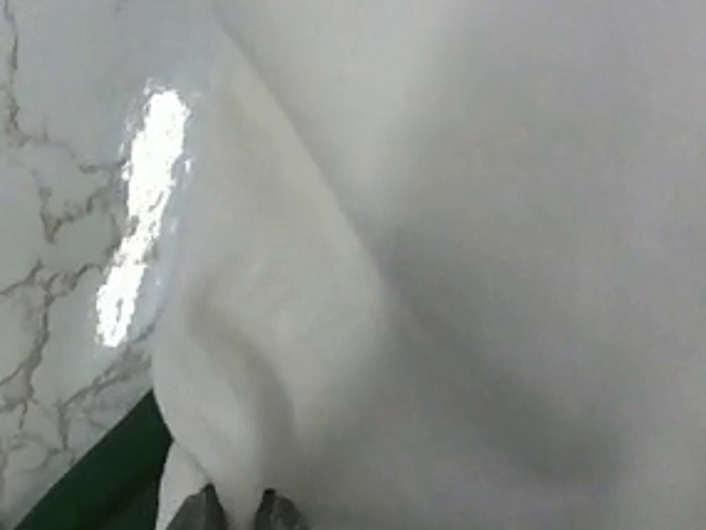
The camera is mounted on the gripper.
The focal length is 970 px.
Would the surface at (600, 521) be more than 30 centimeters from the camera in this shot?
[a] No
[b] Yes
a
Not the pixel distance, the real one: how far is the surface at (110, 201) from the surface at (600, 521)?
[a] 4.9 centimeters
[b] 9.1 centimeters
[c] 2.6 centimeters
b
Depth of the surface at (652, 323) from the viewer?
[a] 14.3 centimeters
[b] 7.7 centimeters
[c] 26.6 centimeters
[d] 49.6 centimeters
a
